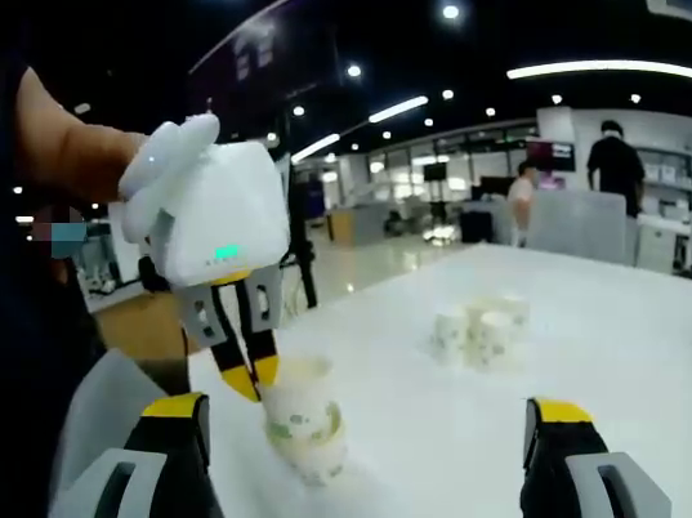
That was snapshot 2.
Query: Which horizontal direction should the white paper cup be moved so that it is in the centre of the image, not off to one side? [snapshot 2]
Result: left
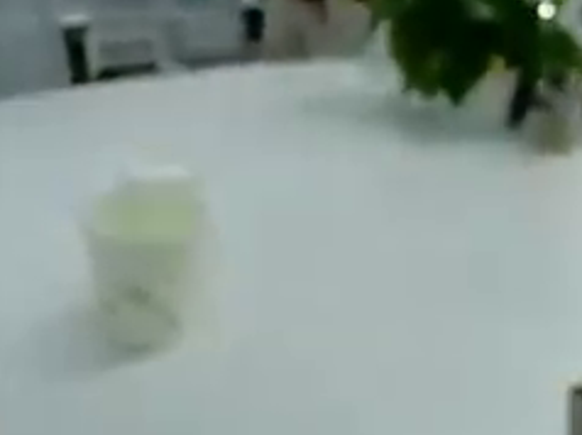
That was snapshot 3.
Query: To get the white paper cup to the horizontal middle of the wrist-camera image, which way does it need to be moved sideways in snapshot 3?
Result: right
